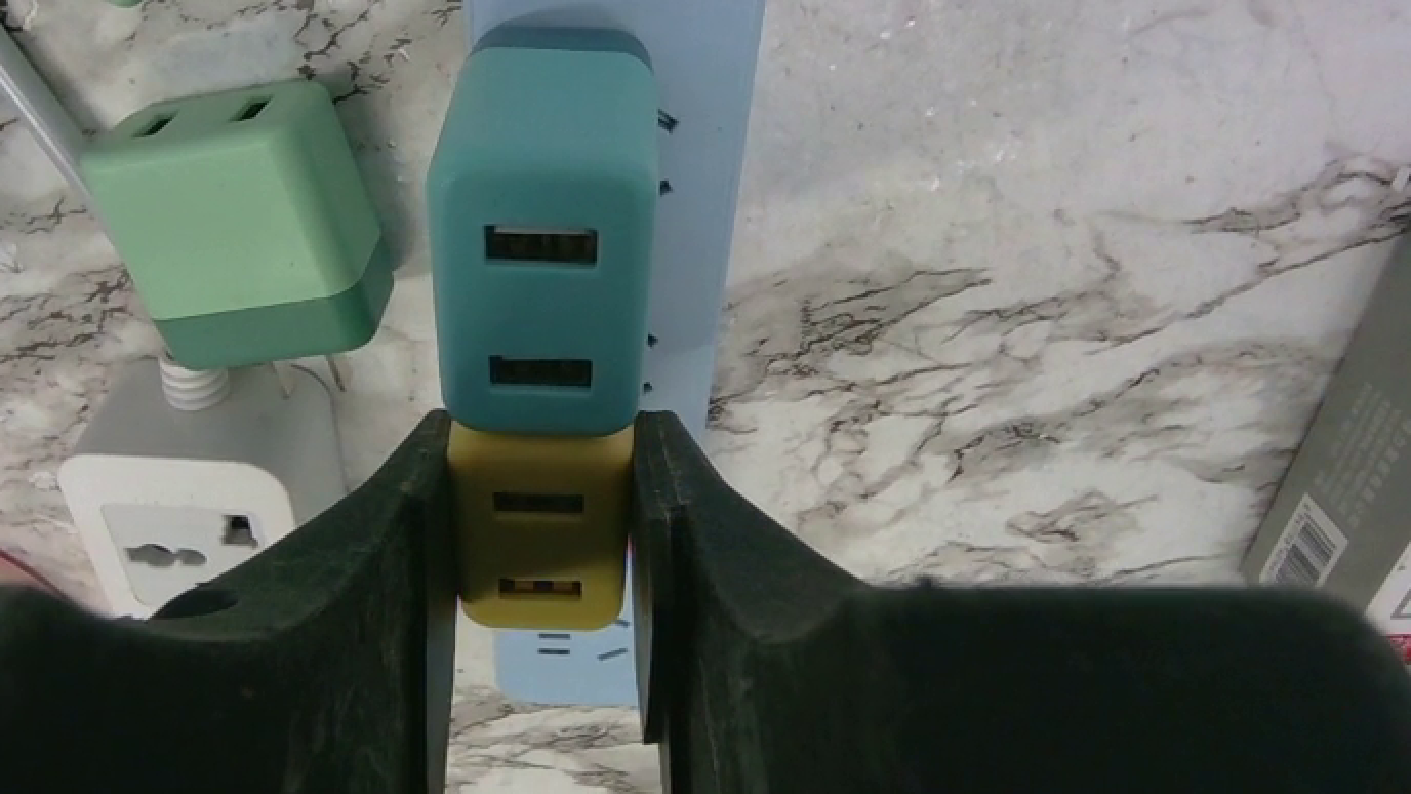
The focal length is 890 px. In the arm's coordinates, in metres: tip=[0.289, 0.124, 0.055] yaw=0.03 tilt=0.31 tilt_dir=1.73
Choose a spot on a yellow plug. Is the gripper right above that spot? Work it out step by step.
Yellow plug: at (540, 485)
Spot straight below the gripper: (552, 427)
Gap right in the picture ~ 0.000 m
Gap up in the picture ~ 0.013 m (as if seen from straight overhead; perspective puts the point's pixel below the landing spot)
Picture right, in the arm's axes = (cos(yaw), sin(yaw)) = (cos(0.03), sin(0.03)) = (1.000, 0.030)
Picture up, in the arm's axes = (-sin(yaw), cos(yaw)) = (-0.030, 1.000)
Move = gap right * picture right + gap up * picture up = 0.000 * (1.000, 0.030) + 0.013 * (-0.030, 1.000) = (0.000, 0.013) m
Target = tip + move = (0.289, 0.124) + (0.000, 0.013) = (0.289, 0.137) m
Distance to move = sqrt(0.000**2 + 0.013**2) = 0.013 m
Lined up (within 0.02 m)? 0.013 < 0.02, so yes
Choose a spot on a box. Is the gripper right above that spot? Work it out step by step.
Box: at (1356, 538)
Spot straight below the gripper: (552, 427)
Gap right in the picture ~ 0.176 m
Gap up in the picture ~ -0.049 m
Picture right, in the arm's axes = (cos(yaw), sin(yaw)) = (cos(0.03), sin(0.03)) = (1.000, 0.030)
Picture up, in the arm's axes = (-sin(yaw), cos(yaw)) = (-0.030, 1.000)
Move = gap right * picture right + gap up * picture up = 0.176 * (1.000, 0.030) + (-0.049) * (-0.030, 1.000) = (0.177, -0.044) m
Target = tip + move = (0.289, 0.124) + (0.177, -0.044) = (0.466, 0.080) m
Distance to move = sqrt(0.177**2 + (-0.044)**2) = 0.182 m
Lined up (within 0.02 m)? 0.182 >= 0.02, so no
